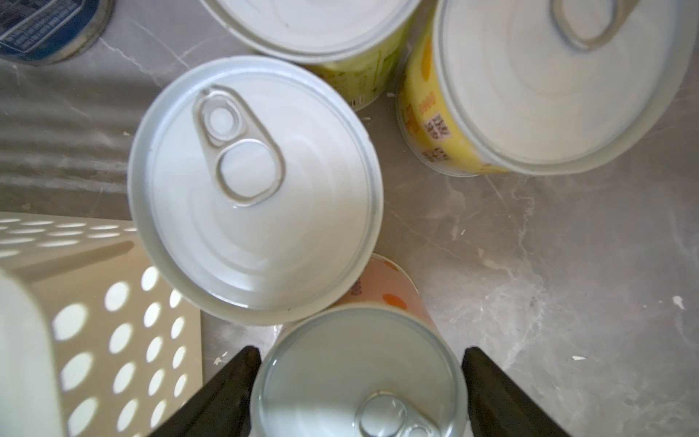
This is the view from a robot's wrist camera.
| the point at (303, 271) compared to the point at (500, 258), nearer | point at (303, 271) |
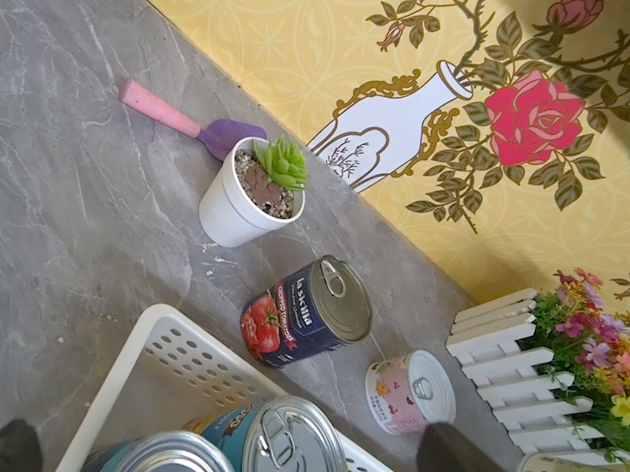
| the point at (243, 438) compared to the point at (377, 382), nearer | point at (243, 438) |
